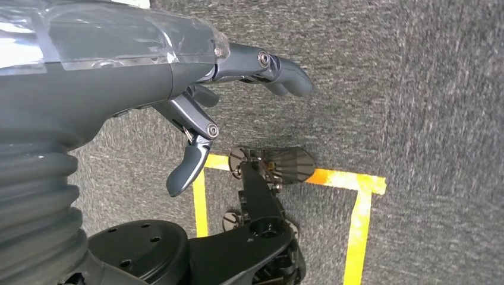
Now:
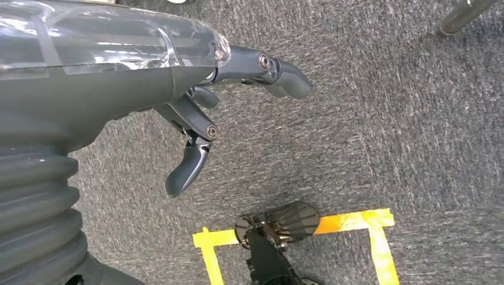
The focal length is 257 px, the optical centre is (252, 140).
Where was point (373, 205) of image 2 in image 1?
[371, 171]
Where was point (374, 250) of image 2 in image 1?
[355, 211]
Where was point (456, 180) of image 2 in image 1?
[462, 170]
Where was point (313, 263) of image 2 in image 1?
[294, 207]
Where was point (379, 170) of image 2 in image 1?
[391, 140]
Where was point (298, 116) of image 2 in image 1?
[328, 59]
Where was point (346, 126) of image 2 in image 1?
[375, 86]
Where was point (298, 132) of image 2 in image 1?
[322, 78]
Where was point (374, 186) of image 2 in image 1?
[379, 153]
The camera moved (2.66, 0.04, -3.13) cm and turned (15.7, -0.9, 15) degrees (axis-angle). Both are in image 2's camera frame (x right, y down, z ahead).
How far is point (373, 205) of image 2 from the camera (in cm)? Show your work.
In image 1: (371, 171)
Lens distortion: small
With the camera's turn undone = (371, 171) rotated by (-15.7, 0.9, -15) degrees = (397, 211)
Shift in x = 397 - 373 = 24 px
Pixels from centre = 397 - 252 = 145 px
Depth = (focal length · move right - pixels from centre · move ahead) / shift = (257 · 2.66 - 145 · (-3.13)) / 24 = (683.62 - (-453.85)) / 24 = 1137.47 / 24 = 47.4 cm
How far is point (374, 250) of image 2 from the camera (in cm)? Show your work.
In image 1: (355, 211)
Lens distortion: small
With the camera's turn undone = (355, 211) rotated by (-15.7, 0.9, -15) degrees = (398, 260)
Shift in x = 398 - 374 = 24 px
Pixels from centre = 398 - 252 = 146 px
Depth = (focal length · move right - pixels from centre · move ahead) / shift = (257 · 2.66 - 146 · (-3.13)) / 24 = (683.62 - (-456.98)) / 24 = 1140.6 / 24 = 47.5 cm
